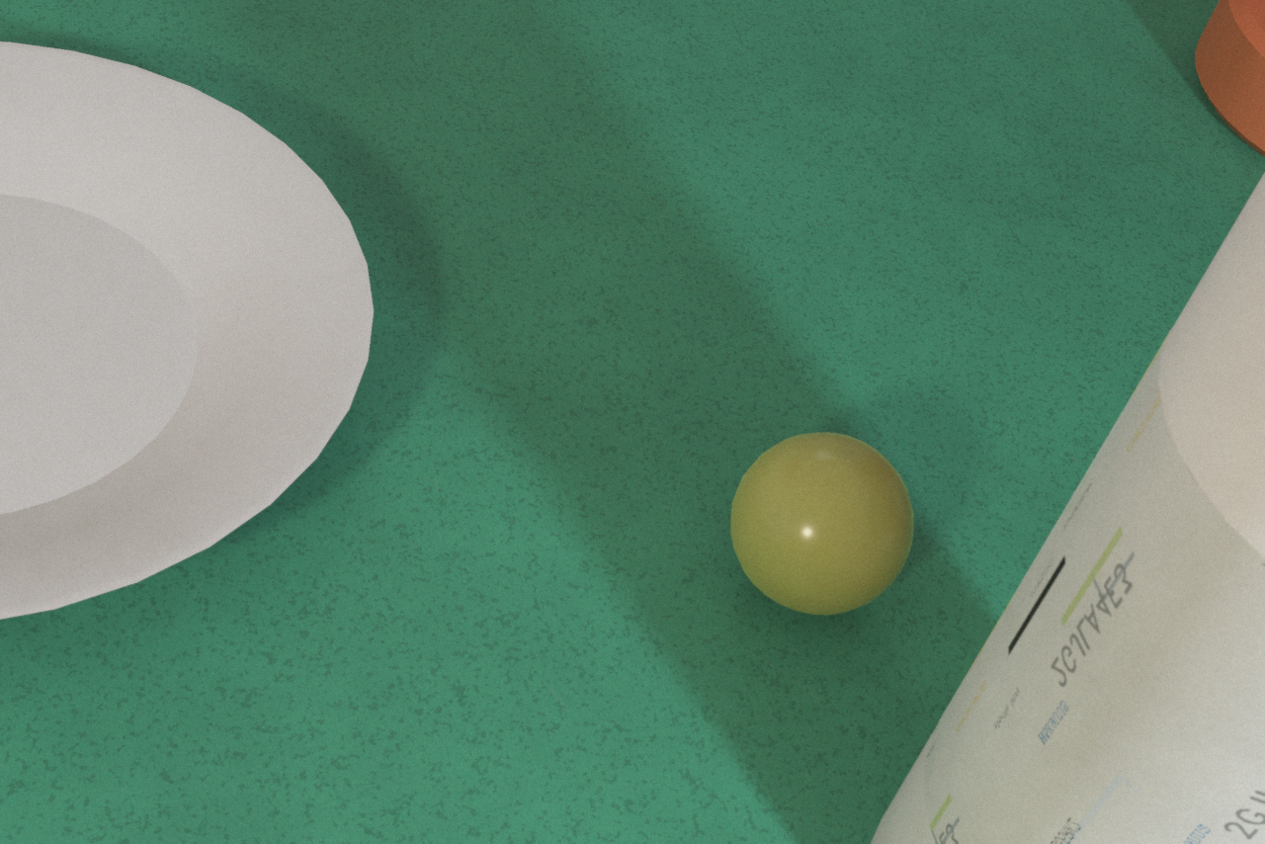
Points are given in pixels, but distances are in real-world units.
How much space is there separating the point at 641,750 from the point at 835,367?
14.1 centimetres

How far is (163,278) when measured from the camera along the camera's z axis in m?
0.424

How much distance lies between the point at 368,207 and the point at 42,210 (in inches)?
3.41

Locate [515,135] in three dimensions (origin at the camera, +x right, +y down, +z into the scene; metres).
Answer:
(-0.036, -0.087, 0.499)

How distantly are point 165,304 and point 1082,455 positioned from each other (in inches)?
9.75

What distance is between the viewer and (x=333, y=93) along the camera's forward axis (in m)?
0.497

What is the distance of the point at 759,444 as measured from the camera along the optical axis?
0.430 metres

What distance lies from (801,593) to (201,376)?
156 millimetres

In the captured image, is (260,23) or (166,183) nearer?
(166,183)

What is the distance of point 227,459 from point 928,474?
0.181 meters

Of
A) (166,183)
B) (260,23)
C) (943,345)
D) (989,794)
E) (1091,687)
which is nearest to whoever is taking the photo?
(1091,687)

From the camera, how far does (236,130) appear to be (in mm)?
443

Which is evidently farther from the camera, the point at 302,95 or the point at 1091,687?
the point at 302,95

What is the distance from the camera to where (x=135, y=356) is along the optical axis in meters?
0.404

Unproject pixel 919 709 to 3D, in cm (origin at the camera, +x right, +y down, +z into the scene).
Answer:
(6.7, 6.7, 38.2)

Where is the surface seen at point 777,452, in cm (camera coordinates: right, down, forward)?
(3.3, 0.7, 37.9)

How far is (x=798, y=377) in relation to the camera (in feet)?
1.478

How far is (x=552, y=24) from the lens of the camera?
54.4 cm

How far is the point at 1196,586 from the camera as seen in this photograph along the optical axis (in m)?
0.234

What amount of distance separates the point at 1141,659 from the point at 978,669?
57 millimetres

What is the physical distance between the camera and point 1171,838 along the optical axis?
26.0 cm

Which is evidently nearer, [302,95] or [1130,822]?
[1130,822]

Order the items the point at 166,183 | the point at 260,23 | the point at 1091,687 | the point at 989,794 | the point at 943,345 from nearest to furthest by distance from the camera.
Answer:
1. the point at 1091,687
2. the point at 989,794
3. the point at 166,183
4. the point at 943,345
5. the point at 260,23
